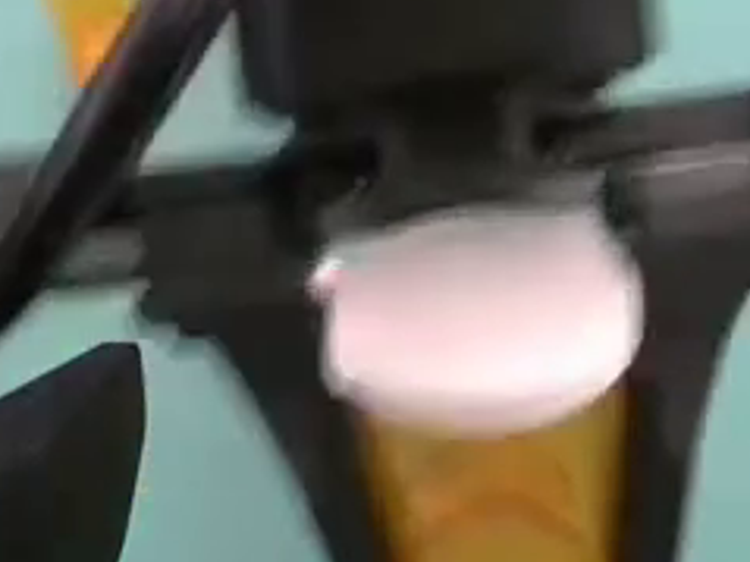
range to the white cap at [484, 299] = 0.13 m
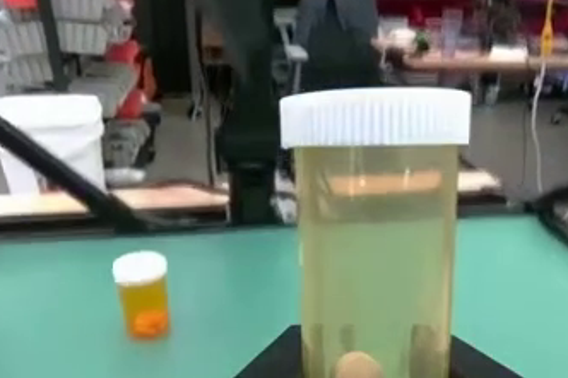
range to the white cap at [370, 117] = 0.07 m
